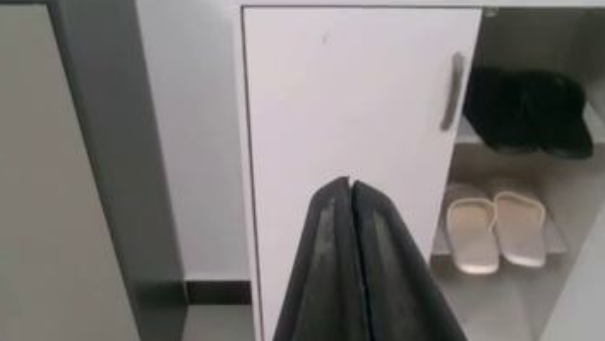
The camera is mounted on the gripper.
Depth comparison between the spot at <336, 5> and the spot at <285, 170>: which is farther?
the spot at <285, 170>
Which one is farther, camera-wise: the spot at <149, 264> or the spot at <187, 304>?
the spot at <187, 304>
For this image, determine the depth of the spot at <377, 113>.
0.659 meters
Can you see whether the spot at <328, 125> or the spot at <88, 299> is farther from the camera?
the spot at <88, 299>
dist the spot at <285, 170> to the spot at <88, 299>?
0.374 meters
